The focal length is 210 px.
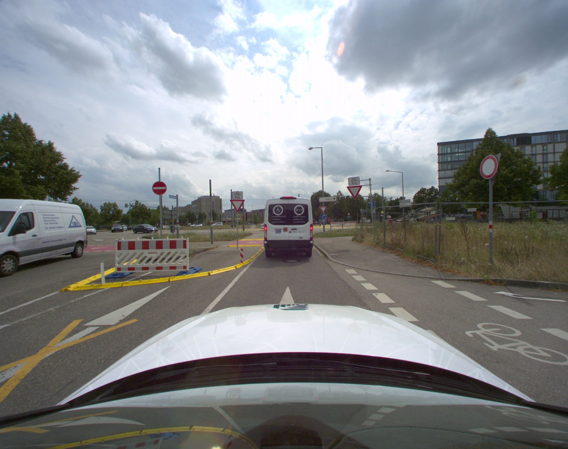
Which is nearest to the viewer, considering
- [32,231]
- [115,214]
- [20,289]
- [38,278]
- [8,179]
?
[20,289]

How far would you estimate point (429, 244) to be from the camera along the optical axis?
7.37 metres

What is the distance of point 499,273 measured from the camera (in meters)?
5.28

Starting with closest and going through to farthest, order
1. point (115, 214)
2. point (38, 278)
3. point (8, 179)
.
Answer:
point (38, 278), point (8, 179), point (115, 214)

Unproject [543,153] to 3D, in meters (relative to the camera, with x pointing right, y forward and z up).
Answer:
(84.42, 70.21, 22.61)

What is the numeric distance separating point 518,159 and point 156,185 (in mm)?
41682

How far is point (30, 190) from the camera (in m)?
19.2

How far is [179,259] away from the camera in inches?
349

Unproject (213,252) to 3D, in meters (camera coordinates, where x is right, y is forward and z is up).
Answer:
(-3.85, 10.93, -1.47)

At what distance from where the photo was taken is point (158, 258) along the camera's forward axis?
8.49 m

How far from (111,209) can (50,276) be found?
77483 mm

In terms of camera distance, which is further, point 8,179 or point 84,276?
point 8,179

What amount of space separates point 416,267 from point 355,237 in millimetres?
8101

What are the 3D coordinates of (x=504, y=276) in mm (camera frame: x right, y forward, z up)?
(5188, 5086, -1257)

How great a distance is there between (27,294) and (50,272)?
3136mm

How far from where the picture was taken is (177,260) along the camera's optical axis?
8680 millimetres

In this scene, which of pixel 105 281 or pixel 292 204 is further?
pixel 292 204

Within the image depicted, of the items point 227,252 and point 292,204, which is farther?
point 227,252

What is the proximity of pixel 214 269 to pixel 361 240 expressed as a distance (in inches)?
370

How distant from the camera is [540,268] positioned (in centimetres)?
499

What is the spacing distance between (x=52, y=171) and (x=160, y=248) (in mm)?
24532

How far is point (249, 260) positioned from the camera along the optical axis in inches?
318

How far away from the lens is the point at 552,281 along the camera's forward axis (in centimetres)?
459
